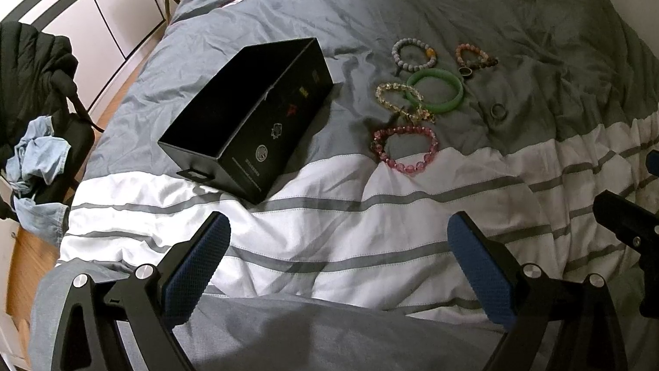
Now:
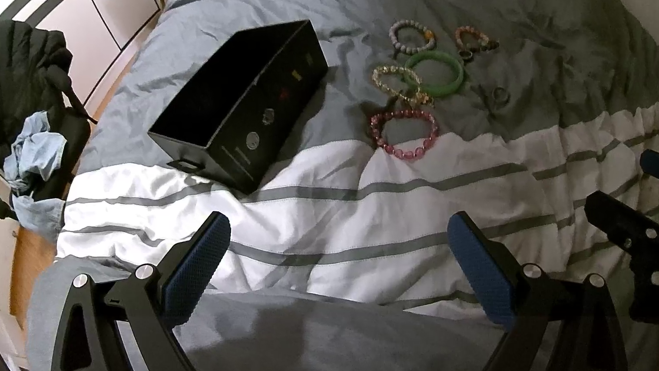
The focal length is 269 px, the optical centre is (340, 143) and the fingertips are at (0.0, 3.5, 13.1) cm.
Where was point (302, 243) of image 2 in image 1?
[308, 251]
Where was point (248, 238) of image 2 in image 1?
[256, 246]
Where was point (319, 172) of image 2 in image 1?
[325, 185]
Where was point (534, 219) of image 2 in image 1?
[530, 230]
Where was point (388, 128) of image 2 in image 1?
[390, 143]
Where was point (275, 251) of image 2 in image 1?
[282, 258]
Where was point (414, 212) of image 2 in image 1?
[415, 223]
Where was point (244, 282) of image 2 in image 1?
[251, 288]
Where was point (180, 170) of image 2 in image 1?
[189, 179]
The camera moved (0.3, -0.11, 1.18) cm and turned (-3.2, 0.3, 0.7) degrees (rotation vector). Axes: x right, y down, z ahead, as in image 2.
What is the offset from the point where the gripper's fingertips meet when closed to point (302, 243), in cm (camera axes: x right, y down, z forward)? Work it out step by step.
Same point in image 1: (308, 251)
Lens distortion: small
Without the rotation = (308, 251) rotated by (3.2, -0.3, -0.7) degrees = (308, 234)
Disparity in y = 234 - 243 = -9 px, too small to triangulate
Estimated depth ≈ 19.1 cm
Right of the camera ≈ -2.9 cm
Down from the camera ≈ 7.5 cm
Offset = (right, down, depth) - fingertips = (-2.9, 7.5, 19.1) - (0.0, 3.5, 13.1) = (-2.9, 4.0, 6.0) cm
Would the fingertips close on that exact spot? no
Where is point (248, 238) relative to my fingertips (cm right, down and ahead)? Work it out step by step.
Same point in image 1: (256, 246)
Lens distortion: small
Without the rotation = (256, 246) rotated by (3.2, -0.3, -0.7) degrees = (257, 230)
Disparity in x = 257 - 248 = 9 px, too small to triangulate
Estimated depth ≈ 18.6 cm
Right of the camera ≈ -7.0 cm
Down from the camera ≈ 7.2 cm
Offset = (right, down, depth) - fingertips = (-7.0, 7.2, 18.6) - (0.0, 3.5, 13.1) = (-7.0, 3.7, 5.5) cm
Would the fingertips close on that exact spot? no
